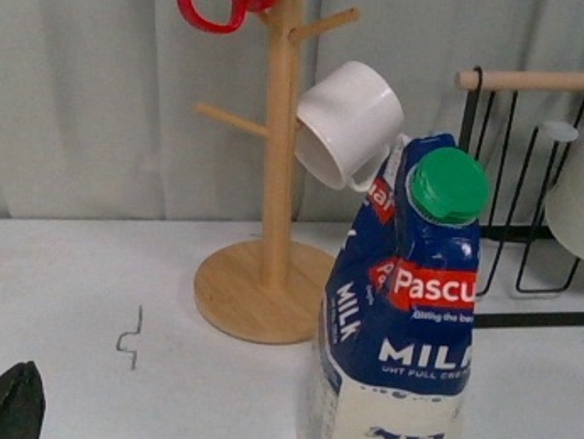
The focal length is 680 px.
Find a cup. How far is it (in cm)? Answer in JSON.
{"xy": [349, 114], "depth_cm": 46.4}
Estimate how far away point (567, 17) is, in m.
0.511
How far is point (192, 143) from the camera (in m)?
0.570
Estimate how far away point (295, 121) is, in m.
0.460
